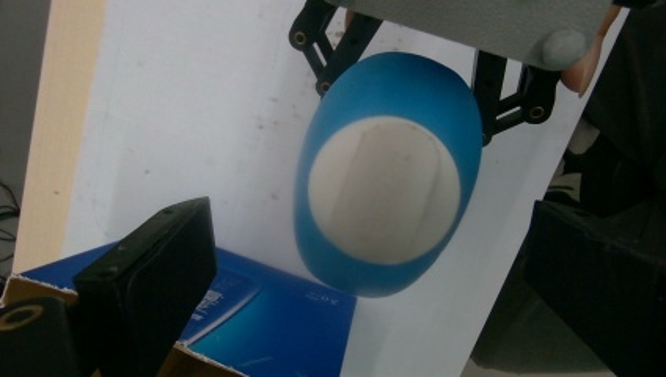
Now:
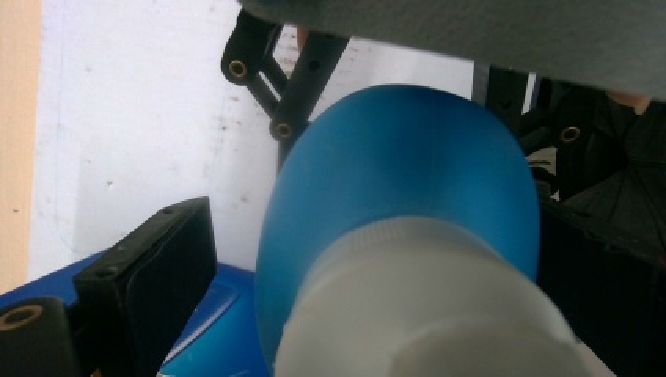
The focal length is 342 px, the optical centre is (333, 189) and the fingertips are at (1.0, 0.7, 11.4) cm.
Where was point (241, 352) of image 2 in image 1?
[264, 339]
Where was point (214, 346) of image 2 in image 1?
[239, 331]
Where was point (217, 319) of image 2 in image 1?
[242, 308]
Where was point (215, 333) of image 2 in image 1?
[240, 320]
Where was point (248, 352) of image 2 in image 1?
[271, 340]
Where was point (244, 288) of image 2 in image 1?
[266, 282]
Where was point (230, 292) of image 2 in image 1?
[254, 285]
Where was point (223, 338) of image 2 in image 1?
[248, 325]
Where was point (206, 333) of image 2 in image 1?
[232, 319]
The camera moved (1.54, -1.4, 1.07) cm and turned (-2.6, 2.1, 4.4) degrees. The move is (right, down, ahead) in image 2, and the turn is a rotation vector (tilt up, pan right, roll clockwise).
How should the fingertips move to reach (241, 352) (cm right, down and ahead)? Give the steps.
Same point in image 1: (264, 339)
Lens distortion: small
Without the rotation = (264, 339) rotated by (2.6, -2.1, -4.4) degrees = (263, 327)
Disparity in y = 327 - 352 = -25 px
Pixels from centre = 327 - 189 = 138 px
Depth = (focal length * move down - pixels from centre * move ahead) / disparity = (342 * (-1.4) - 138 * 1.07) / (-25) = (-478.8 - 147.66) / (-25) = -626.46 / (-25) = 25.1 cm
Right of the camera = (x - centre x) * depth / focal length = (241 - 333) * 25.1 / 342 = -6.8 cm
Down from the camera = (y - centre y) * depth / focal length = (352 - 189) * 25.1 / 342 = 12.0 cm
From the fingertips = (right, down, depth) - fingertips = (-6.8, 12.0, 25.1) - (1.0, 0.7, 11.4) = (-7.8, 11.3, 13.7) cm
If I closed now, would that point be between the fingertips? no
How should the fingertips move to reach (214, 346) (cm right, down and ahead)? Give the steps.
Same point in image 1: (239, 331)
Lens distortion: small
Without the rotation = (239, 331) rotated by (2.6, -2.1, -4.4) degrees = (238, 322)
Disparity in x = 238 - 214 = 24 px
Pixels from centre = 238 - 333 = -95 px
Depth = (focal length * move right - pixels from centre * move ahead) / disparity = (342 * 1.54 - (-95) * 1.07) / 24 = (526.68 - (-101.65)) / 24 = 628.33 / 24 = 26.2 cm
Right of the camera ~ -9.2 cm
Down from the camera ~ 12.2 cm
From the fingertips = (right, down, depth) - fingertips = (-9.2, 12.2, 26.2) - (1.0, 0.7, 11.4) = (-10.2, 11.5, 14.8) cm
If I closed now, would that point be between the fingertips? no
